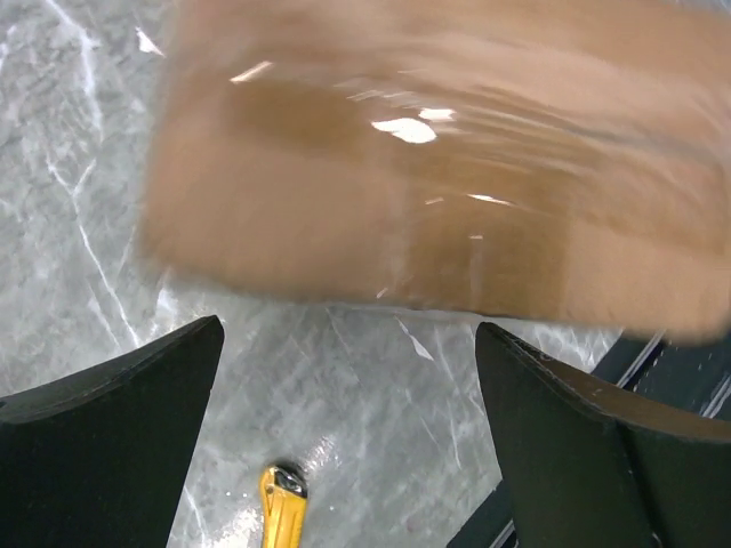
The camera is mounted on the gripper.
Looking at the image, how far left or right of the fingertips is the yellow utility knife? (in millimeters) No need to be exact. Left 47 mm
